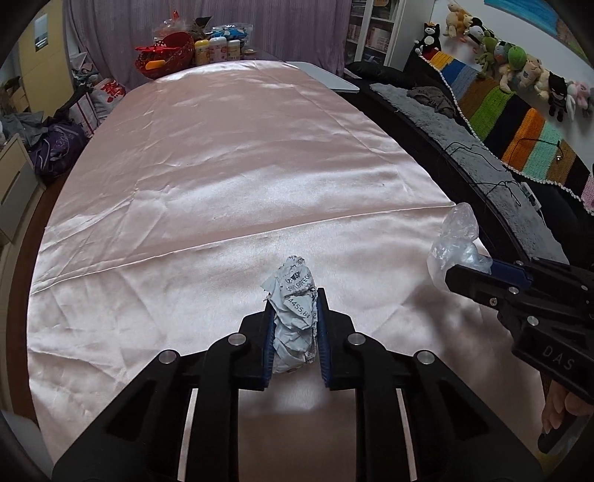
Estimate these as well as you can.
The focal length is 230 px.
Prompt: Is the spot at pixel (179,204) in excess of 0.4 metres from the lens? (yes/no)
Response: no

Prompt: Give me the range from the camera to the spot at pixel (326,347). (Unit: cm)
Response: Close to 8.0 centimetres.

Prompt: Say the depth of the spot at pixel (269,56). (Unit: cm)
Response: Approximately 70.7 centimetres.

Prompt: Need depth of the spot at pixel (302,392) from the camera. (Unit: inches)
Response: 4.8 inches, roughly.

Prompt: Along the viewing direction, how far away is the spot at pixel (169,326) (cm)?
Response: Somewhere near 13.7 centimetres.

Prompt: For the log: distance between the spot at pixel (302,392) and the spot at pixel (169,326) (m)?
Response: Somewhere around 0.102 metres.

